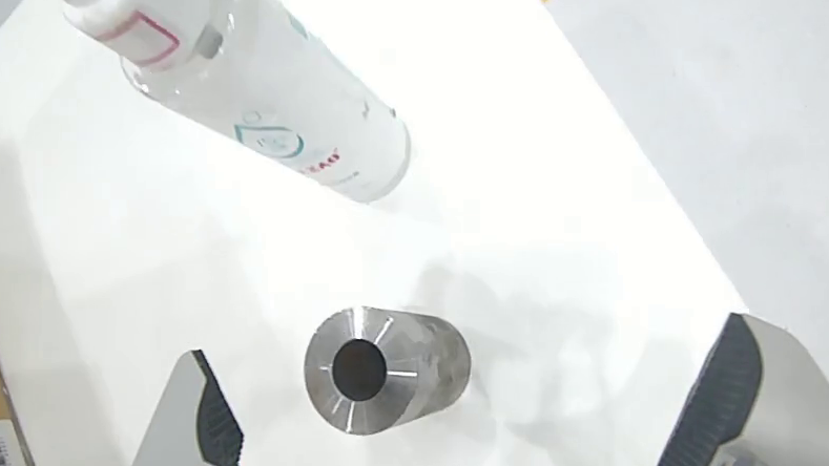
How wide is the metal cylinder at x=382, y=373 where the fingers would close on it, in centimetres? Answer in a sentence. The estimated width of the metal cylinder at x=382, y=373 is 3.3 cm.
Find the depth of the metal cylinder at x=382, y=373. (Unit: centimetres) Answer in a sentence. The depth of the metal cylinder at x=382, y=373 is 14.4 cm.
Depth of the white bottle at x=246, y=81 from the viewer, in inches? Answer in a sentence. The camera is separated from the white bottle at x=246, y=81 by 5.0 in.
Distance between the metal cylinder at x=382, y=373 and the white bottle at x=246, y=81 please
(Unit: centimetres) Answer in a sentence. A straight line from the metal cylinder at x=382, y=373 to the white bottle at x=246, y=81 would be 8.4 cm long.
